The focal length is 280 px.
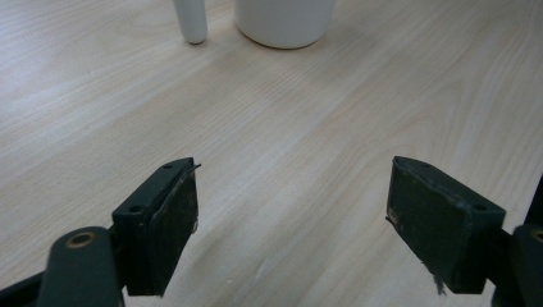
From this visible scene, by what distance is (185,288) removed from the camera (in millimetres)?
109

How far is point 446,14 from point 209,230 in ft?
0.87

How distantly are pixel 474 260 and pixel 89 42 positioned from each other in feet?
0.75

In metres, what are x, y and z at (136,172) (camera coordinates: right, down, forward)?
(-0.066, 0.009, 0.135)

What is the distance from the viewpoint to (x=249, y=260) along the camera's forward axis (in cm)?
11.7

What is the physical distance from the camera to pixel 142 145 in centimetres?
14.3

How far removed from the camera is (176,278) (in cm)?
11.1

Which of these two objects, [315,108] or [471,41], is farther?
[471,41]

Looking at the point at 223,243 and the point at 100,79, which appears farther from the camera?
the point at 100,79

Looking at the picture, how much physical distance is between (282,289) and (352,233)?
40mm

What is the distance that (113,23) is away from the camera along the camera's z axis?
0.20 metres

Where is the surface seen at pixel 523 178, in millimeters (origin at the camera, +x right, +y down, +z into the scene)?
(138, 14, 151)

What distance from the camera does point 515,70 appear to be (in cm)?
20.3

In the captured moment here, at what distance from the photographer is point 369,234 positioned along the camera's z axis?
0.13m

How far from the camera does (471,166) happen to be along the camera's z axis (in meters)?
0.15

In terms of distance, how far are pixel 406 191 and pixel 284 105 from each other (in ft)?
0.32

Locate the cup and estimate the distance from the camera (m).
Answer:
(286, 21), 0.174 m

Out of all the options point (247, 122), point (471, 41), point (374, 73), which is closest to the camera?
point (247, 122)
